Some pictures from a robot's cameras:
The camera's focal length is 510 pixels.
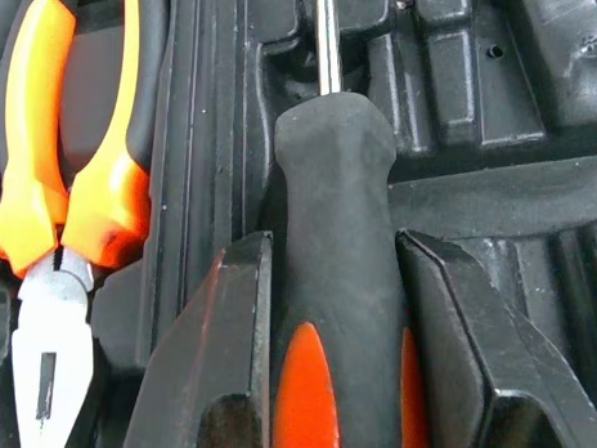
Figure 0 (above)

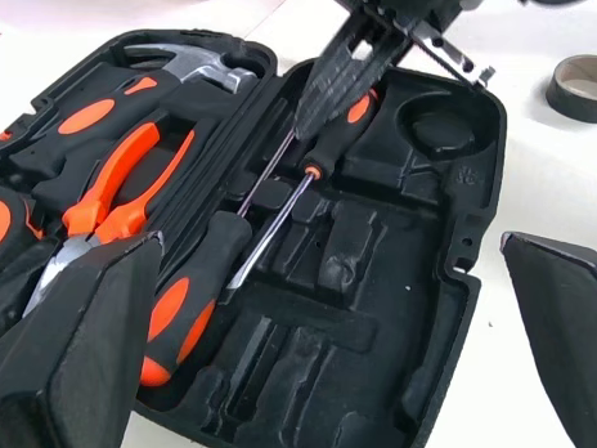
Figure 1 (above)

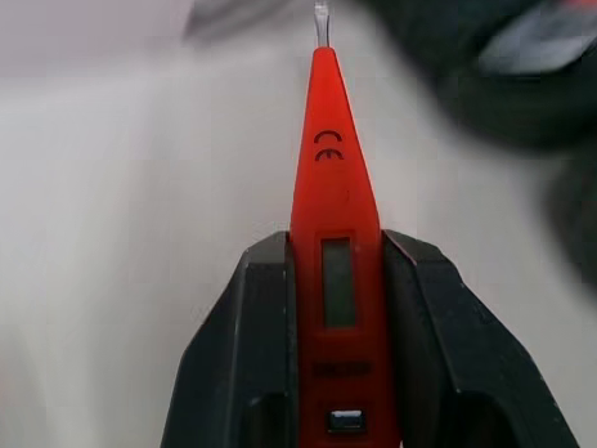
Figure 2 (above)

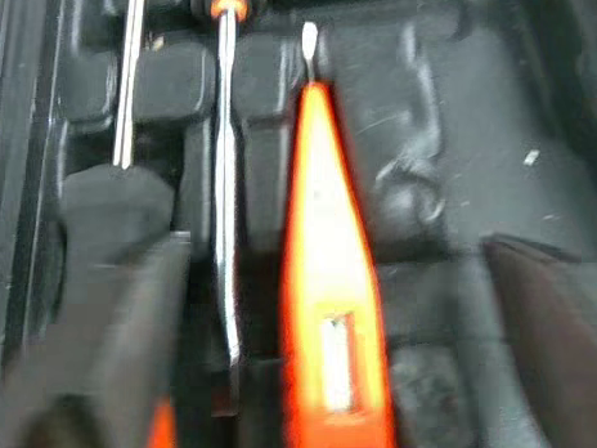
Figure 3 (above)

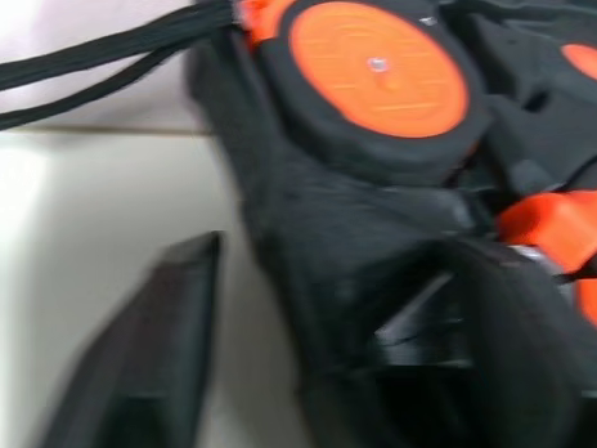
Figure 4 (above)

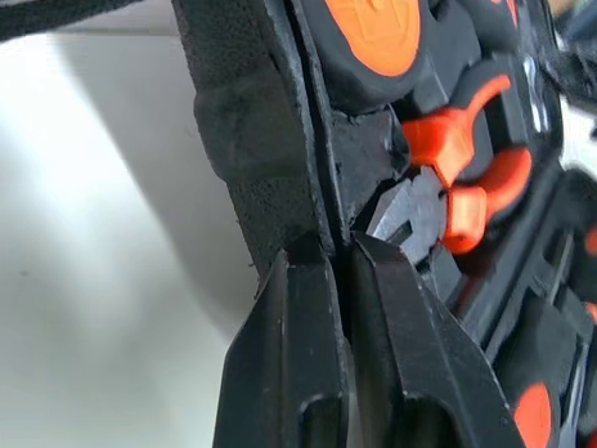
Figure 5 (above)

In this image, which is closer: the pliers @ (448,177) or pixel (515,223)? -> the pliers @ (448,177)
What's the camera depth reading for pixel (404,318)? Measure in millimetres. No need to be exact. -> 68 mm
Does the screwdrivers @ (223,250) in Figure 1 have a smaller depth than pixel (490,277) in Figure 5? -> no
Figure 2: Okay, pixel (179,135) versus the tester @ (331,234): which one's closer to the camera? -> the tester @ (331,234)
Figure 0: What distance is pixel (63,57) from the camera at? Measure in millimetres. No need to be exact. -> 146 mm
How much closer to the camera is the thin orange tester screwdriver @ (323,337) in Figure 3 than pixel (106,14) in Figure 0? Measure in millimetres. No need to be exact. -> 65 mm
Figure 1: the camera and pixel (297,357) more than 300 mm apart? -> no
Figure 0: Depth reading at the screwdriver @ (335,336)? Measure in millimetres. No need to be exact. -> 75 mm
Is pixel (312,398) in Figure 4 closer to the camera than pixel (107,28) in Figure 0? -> yes
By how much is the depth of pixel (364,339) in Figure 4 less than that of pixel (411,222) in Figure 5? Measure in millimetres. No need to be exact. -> 32 mm
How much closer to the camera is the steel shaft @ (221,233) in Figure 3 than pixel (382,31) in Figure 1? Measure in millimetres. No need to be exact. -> 139 mm
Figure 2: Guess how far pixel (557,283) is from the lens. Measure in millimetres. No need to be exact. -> 131 mm
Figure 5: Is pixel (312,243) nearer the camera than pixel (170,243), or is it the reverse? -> pixel (312,243)
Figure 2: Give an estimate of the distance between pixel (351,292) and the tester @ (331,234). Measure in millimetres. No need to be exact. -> 11 mm
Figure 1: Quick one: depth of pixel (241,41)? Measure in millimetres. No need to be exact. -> 343 mm
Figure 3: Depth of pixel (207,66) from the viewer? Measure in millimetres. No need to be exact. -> 109 mm
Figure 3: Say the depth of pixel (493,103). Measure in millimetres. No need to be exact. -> 121 mm
